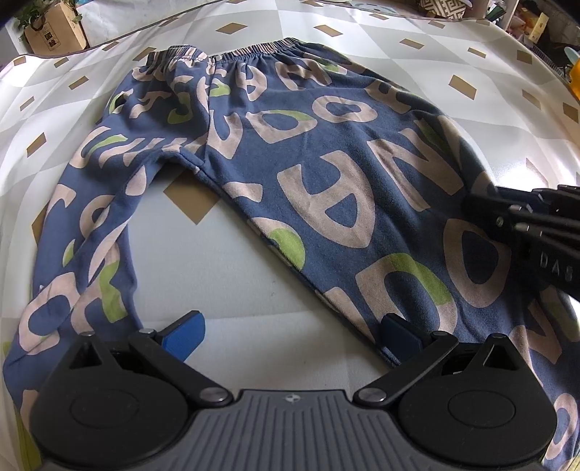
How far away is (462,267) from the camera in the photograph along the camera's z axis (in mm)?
160

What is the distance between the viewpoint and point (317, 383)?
140mm

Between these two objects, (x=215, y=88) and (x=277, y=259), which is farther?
(x=215, y=88)

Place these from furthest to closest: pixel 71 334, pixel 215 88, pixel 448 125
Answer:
pixel 215 88
pixel 448 125
pixel 71 334

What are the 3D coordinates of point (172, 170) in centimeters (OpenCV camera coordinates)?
(-9.3, -6.3, 18.8)

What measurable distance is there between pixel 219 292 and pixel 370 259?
0.310ft

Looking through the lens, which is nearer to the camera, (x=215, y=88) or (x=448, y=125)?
(x=448, y=125)

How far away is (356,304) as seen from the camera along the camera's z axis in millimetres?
154

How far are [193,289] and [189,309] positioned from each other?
1.2 centimetres

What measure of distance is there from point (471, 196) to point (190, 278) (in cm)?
20.3

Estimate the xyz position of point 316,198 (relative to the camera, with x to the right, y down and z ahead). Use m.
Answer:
(0.016, -0.035, 0.177)

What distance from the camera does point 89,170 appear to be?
0.183 meters

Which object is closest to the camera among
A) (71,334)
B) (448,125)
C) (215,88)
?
(71,334)

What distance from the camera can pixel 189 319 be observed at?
121 mm

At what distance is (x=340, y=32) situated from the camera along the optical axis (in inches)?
14.44

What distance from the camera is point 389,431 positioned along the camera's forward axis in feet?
0.152

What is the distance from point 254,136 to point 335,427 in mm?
204

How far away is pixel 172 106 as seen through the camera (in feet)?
0.824

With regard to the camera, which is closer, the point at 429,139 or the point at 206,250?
the point at 206,250

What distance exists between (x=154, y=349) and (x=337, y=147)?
0.588 ft

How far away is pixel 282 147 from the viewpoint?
0.193 meters

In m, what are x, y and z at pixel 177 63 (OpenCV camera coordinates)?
(-0.141, -0.231, 0.251)

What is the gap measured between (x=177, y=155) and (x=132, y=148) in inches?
3.35
